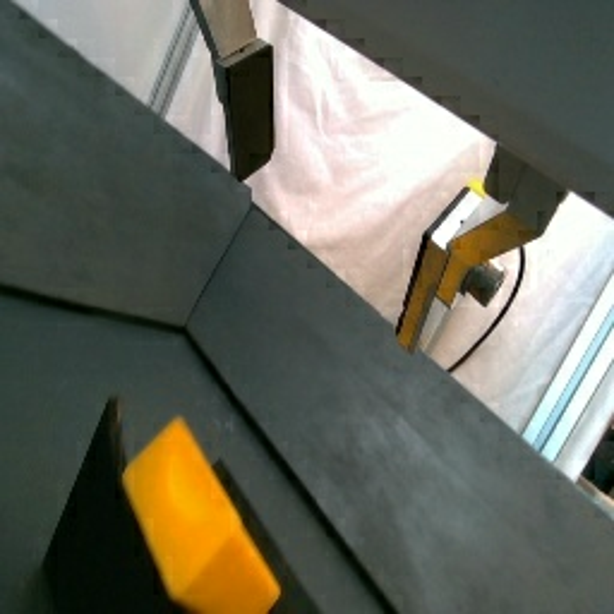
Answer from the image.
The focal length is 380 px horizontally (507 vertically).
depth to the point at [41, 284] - 13.3 inches
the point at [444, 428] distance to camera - 15.8 inches
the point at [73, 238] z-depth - 14.4 inches
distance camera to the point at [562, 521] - 13.7 inches
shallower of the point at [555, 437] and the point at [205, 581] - the point at [205, 581]
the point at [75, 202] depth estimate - 14.7 inches
